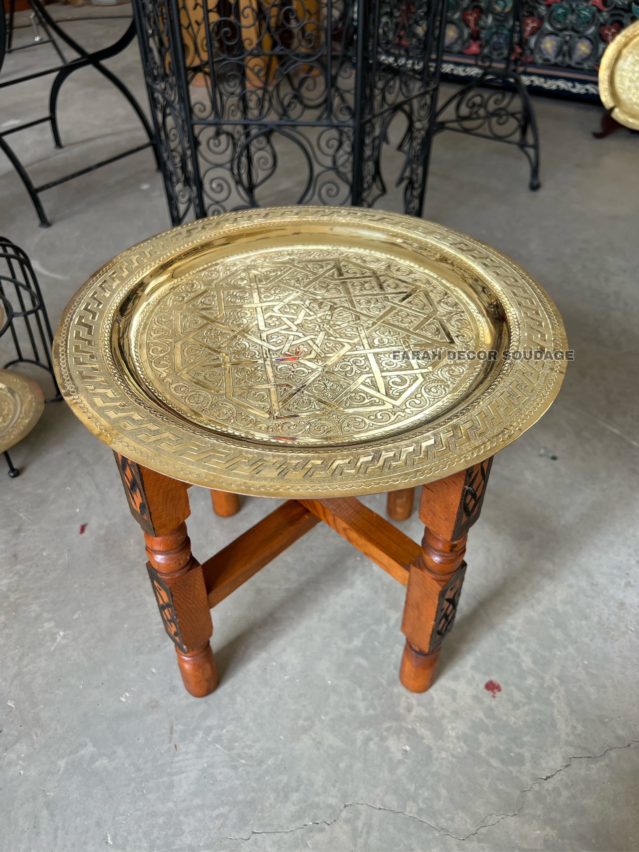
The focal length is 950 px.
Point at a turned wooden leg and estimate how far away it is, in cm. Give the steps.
Location: (173, 571)
Endpoints: (141, 465), (207, 693)
Size in the image = √((207 - 141)² + (693 - 465)²) = 237 px
Physical size ≈ 27.8 cm
Distance from the camera = focal length · physical size / size in the image = 950 · 27.8 / 237 = 111.4 cm
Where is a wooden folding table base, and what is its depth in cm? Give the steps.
Location: (286, 527)
Endpoints: (148, 561), (463, 558)
Size in the image = √((463 - 148)² + (561 - 558)²) = 315 px
Physical size ≈ 38.8 cm
Distance from the camera = focal length · physical size / size in the image = 950 · 38.8 / 315 = 117.0 cm
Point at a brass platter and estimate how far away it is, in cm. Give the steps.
Location: (309, 352)
Endpoints: (54, 352), (565, 348)
Size in the image = √((565 - 54)² + (352 - 348)²) = 511 px
Physical size ≈ 61.1 cm
Distance from the camera = focal length · physical size / size in the image = 950 · 61.1 / 511 = 113.6 cm
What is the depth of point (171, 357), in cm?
114.0
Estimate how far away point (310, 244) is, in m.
1.337
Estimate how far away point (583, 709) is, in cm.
127.0
